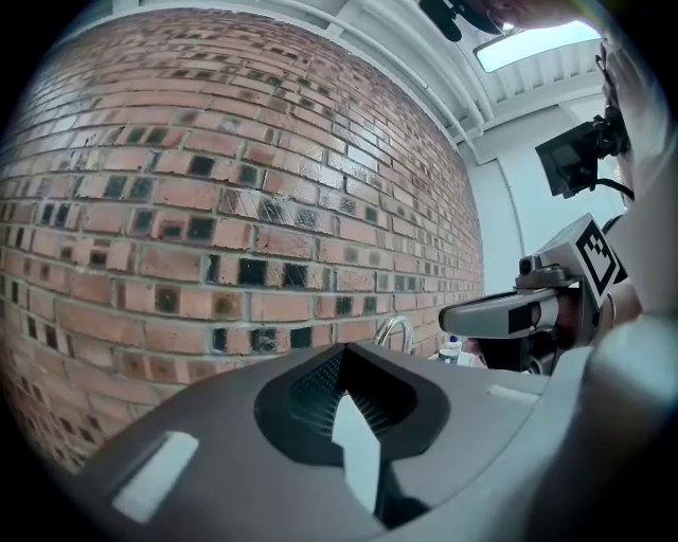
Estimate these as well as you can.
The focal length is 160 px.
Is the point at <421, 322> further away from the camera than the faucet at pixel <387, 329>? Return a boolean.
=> True
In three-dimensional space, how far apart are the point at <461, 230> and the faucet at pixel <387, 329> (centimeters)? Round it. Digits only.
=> 93
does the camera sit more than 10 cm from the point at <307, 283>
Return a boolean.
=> True
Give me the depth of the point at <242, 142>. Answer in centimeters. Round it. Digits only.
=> 24
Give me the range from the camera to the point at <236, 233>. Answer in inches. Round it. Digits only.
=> 10
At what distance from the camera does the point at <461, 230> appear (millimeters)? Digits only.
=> 844
